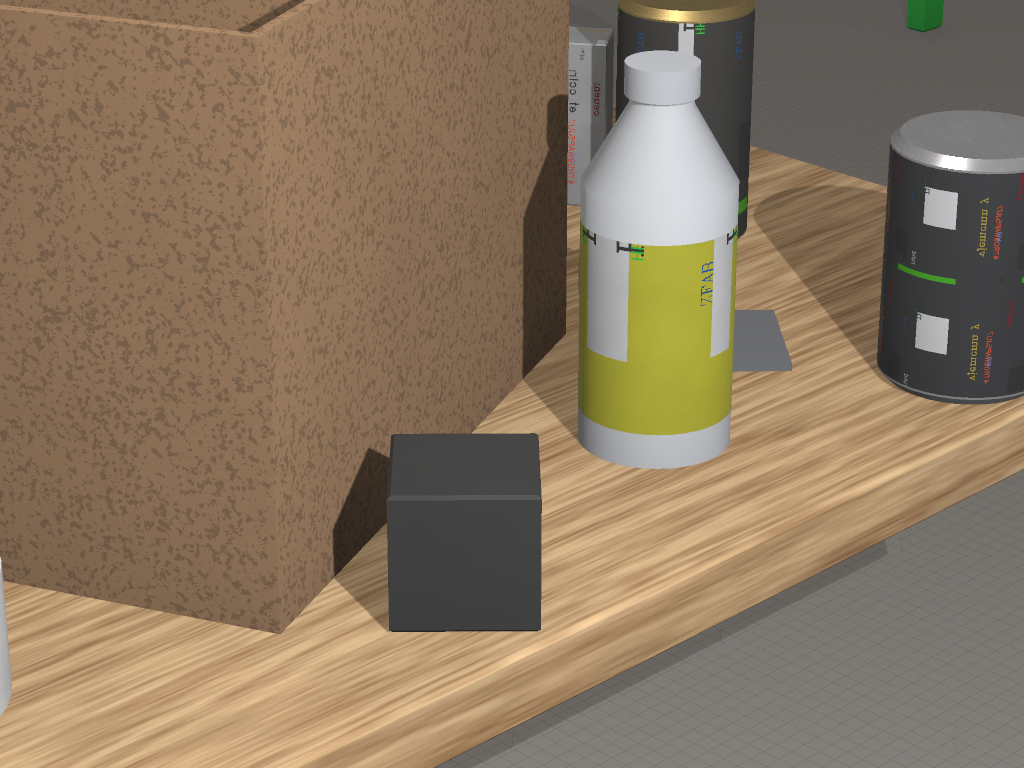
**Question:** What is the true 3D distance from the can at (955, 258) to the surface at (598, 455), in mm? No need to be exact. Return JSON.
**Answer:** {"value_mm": 171}

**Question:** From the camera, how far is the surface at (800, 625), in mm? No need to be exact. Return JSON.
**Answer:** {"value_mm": 2402}

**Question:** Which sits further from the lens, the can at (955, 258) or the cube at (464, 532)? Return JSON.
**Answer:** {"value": "can"}

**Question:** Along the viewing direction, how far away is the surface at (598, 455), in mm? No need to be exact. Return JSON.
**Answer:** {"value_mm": 1087}

